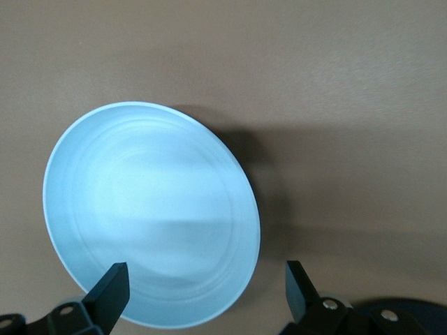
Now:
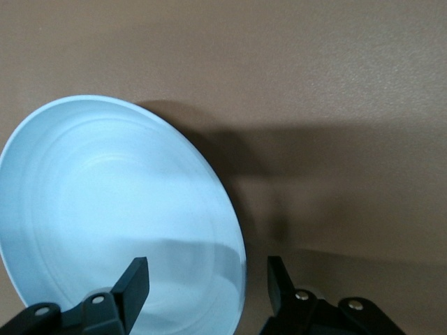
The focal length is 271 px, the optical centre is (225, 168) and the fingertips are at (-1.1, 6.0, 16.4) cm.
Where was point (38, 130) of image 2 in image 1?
[85, 129]
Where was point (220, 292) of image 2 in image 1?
[236, 255]
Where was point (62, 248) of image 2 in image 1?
[97, 226]
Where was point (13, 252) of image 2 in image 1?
[57, 229]
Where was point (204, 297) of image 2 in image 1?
[222, 259]
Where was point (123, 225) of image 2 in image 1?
[154, 206]
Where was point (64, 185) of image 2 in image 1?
[102, 174]
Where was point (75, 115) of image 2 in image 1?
[116, 117]
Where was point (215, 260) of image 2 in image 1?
[232, 232]
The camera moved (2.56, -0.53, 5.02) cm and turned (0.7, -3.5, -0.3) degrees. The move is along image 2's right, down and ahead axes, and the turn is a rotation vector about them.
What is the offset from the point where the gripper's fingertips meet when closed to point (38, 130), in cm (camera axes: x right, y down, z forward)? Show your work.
Same point in image 1: (85, 129)
Lens distortion: small
With the camera's turn undone = (85, 129) rotated by (-0.7, 3.5, 0.3) degrees = (106, 133)
Parallax in x = 106 - 38 = 68 px
Pixels from centre = 106 - 225 = -119 px
Depth = (focal length · move right - pixels from centre · move ahead) / parallax = (271 · 2.56 - (-119) · 5.02) / 68 = (693.76 - (-597.38)) / 68 = 1291.14 / 68 = 19.0 cm
Right of the camera = (x - centre x) · depth / focal length = (38 - 225) · 19.0 / 271 = -13.1 cm
Down from the camera = (y - centre y) · depth / focal length = (130 - 168) · 19.0 / 271 = -2.7 cm
Offset = (right, down, depth) - fingertips = (-13.1, -2.7, 19.0) - (-1.1, 6.0, 16.4) = (-12.0, -8.7, 2.6) cm
Between the fingers? no
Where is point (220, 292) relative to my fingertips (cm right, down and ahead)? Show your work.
Same point in image 1: (236, 255)
Lens distortion: small
With the camera's turn undone = (236, 255) rotated by (-0.7, 3.5, 0.3) degrees = (252, 259)
Parallax in y = 259 - 292 = -33 px
Pixels from centre = 259 - 168 = 91 px
Depth = (focal length · move down - pixels from centre · move ahead) / parallax = (271 · (-0.53) - 91 · 5.02) / (-33) = (-143.63 - 456.82) / (-33) = -600.45 / (-33) = 18.2 cm
Right of the camera = (x - centre x) · depth / focal length = (220 - 225) · 18.2 / 271 = -0.3 cm
Down from the camera = (y - centre y) · depth / focal length = (292 - 168) · 18.2 / 271 = 8.3 cm
Offset = (right, down, depth) - fingertips = (-0.3, 8.3, 18.2) - (-1.1, 6.0, 16.4) = (0.8, 2.3, 1.8) cm
Between the fingers? no
